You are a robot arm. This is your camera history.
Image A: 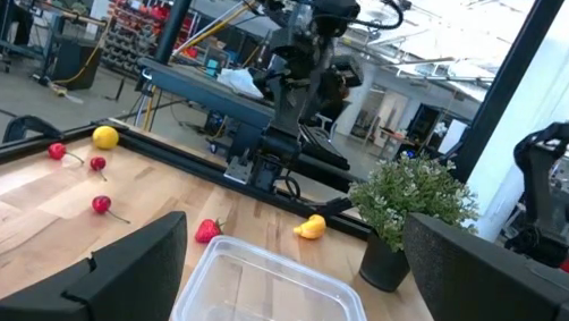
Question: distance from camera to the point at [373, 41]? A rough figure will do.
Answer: Approximately 464 centimeters

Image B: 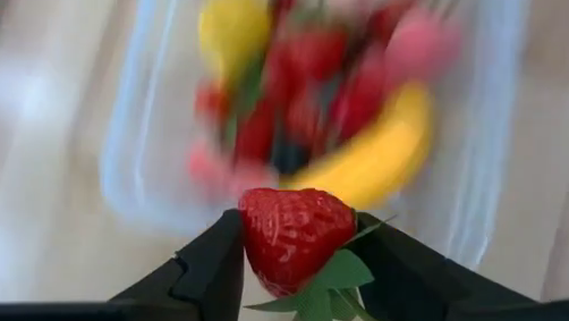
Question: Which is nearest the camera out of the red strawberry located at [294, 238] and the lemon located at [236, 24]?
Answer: The red strawberry

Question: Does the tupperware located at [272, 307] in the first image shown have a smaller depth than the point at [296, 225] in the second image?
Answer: No

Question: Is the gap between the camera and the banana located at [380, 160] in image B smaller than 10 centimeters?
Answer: No

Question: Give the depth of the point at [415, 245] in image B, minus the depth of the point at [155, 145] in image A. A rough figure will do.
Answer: -71 centimeters

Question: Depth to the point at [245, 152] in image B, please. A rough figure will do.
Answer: Approximately 21 centimeters

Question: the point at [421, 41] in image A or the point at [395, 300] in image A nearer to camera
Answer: The point at [395, 300] in image A

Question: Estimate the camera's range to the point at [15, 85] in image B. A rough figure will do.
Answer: Approximately 26 centimeters

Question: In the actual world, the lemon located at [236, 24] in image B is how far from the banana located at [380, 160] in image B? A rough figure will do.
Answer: Approximately 11 centimeters

